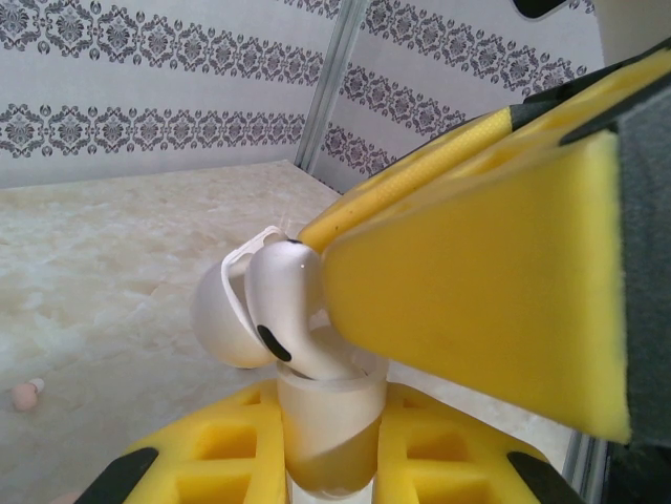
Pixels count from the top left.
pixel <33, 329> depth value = 37 cm.
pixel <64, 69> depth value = 52 cm.
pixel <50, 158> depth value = 57 cm.
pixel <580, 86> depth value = 10 cm.
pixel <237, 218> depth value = 66 cm.
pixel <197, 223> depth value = 61 cm.
